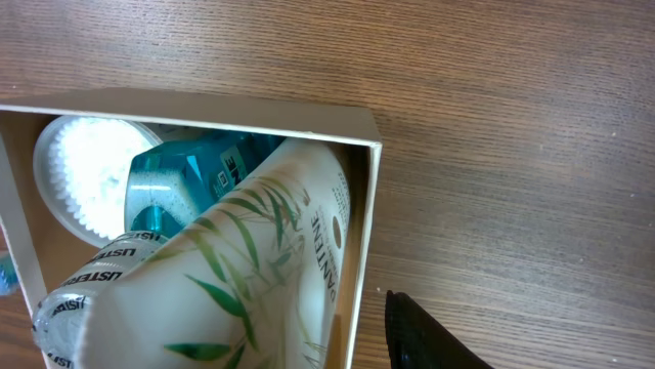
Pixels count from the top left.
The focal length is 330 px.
Q1. If I drew a straight line from the point at (x=70, y=306) to the point at (x=23, y=247), how long would it be?
1) 0.132 metres 2) 0.281 metres 3) 0.599 metres
A1. 1

Q2. Report the depth value at the point at (x=564, y=193).
1) 0.901 metres 2) 0.466 metres 3) 0.241 metres 4) 0.125 metres
A2. 3

Q3. Nearer to camera: the point at (x=23, y=247), or the point at (x=70, y=306)?
1) the point at (x=70, y=306) 2) the point at (x=23, y=247)
A3. 1

Q4. At what distance from the camera does the point at (x=515, y=182) appear?
1) 0.116 metres 2) 0.242 metres 3) 0.504 metres 4) 1.053 metres
A4. 2

Q5. Is it the case that the point at (x=642, y=132) lies farther from the camera than the point at (x=244, y=115)?
1) Yes 2) No
A5. 1

Q6. Does the point at (x=47, y=131) sit beyond the 0.4 metres mark from the camera?
1) Yes 2) No
A6. 2

Q7. The point at (x=47, y=131) and the point at (x=244, y=115): distance?
1) 0.100 metres 2) 0.021 metres 3) 0.046 metres
A7. 1

